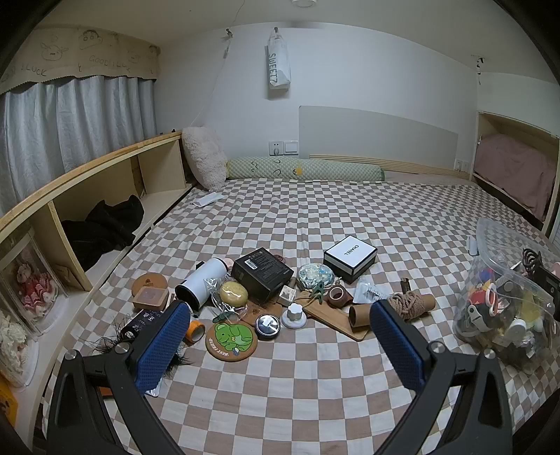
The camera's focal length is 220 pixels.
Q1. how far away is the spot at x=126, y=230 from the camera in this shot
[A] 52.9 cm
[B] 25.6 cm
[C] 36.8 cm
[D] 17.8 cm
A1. [A] 52.9 cm

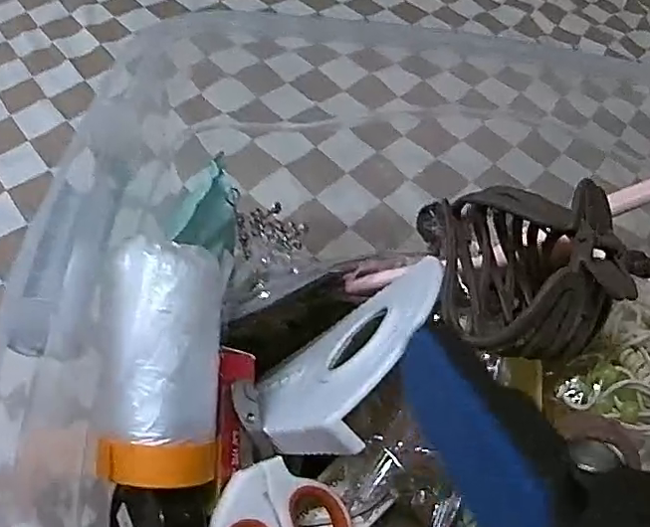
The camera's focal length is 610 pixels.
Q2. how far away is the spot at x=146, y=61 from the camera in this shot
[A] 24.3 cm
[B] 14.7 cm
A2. [A] 24.3 cm

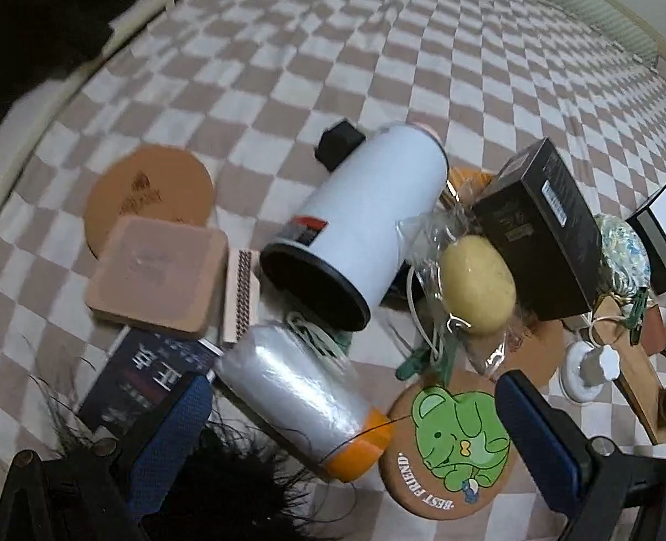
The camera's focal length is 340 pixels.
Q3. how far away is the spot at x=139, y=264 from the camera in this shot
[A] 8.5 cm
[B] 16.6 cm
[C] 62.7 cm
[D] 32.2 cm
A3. [B] 16.6 cm

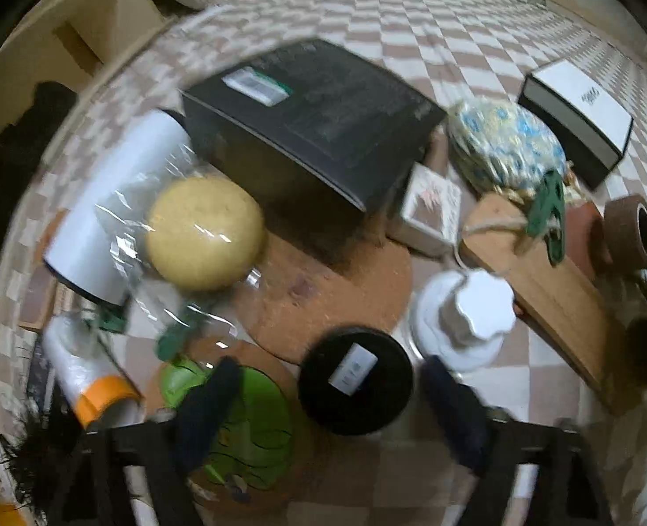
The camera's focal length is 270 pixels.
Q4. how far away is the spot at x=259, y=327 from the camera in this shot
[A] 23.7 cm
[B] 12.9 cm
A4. [B] 12.9 cm

